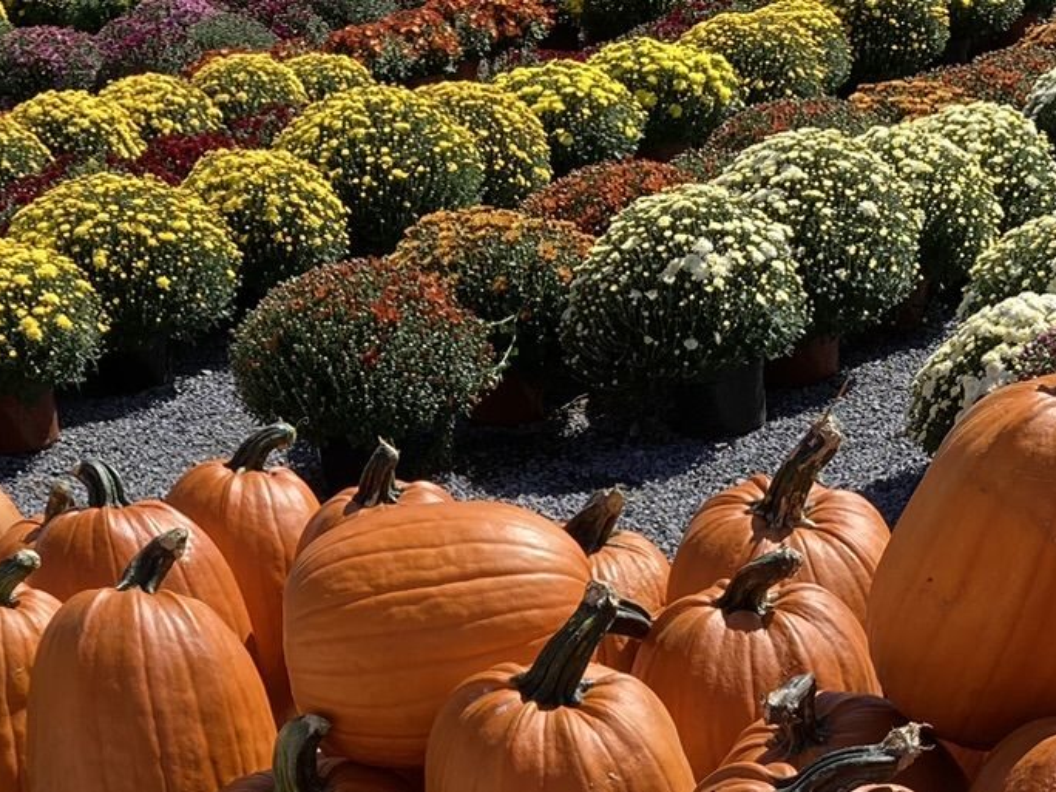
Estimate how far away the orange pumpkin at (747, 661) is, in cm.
264.1
